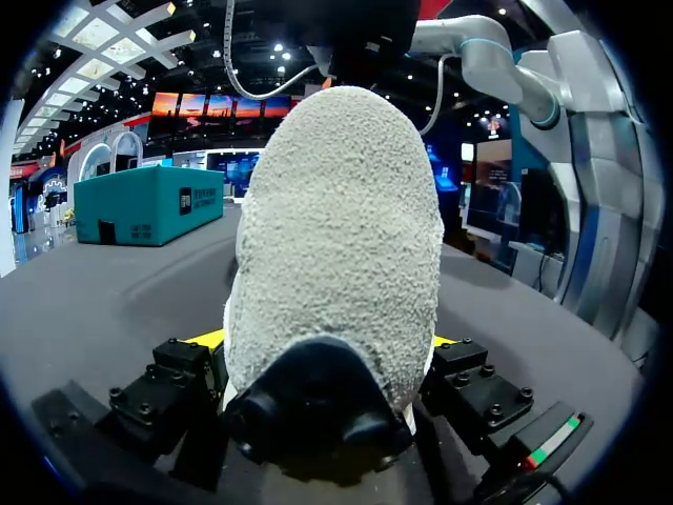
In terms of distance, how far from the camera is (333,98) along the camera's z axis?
0.065 metres

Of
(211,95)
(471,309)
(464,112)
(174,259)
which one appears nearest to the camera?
(471,309)

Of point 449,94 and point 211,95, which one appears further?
point 211,95

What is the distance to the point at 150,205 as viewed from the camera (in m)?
0.285

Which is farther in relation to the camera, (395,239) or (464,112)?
(464,112)

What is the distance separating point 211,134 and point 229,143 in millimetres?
618

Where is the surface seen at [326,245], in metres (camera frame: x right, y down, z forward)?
(0.000, -0.001, 0.061)

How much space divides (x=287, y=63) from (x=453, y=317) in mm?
6049

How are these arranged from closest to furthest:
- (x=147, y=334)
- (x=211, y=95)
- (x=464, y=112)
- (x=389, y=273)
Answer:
(x=389, y=273) < (x=147, y=334) < (x=464, y=112) < (x=211, y=95)

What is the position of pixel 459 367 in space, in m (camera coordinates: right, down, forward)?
(0.050, 0.044, 0.065)

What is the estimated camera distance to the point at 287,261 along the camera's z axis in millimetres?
61

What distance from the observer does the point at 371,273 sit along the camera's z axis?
2.35 inches

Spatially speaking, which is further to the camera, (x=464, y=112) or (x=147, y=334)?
(x=464, y=112)

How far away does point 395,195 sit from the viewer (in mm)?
64

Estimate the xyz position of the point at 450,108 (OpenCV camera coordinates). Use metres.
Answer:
(2.991, -3.450, 3.991)

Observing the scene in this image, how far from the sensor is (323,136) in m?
0.064

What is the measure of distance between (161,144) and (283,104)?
3.643 meters

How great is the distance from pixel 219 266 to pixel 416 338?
26.0 cm

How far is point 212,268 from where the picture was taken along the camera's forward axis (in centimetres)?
25.1

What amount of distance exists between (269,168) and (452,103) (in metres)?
5.954

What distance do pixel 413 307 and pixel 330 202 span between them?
0.128 feet

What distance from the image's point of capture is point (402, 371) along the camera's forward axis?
0.059 metres

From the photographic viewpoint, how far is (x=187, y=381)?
54mm
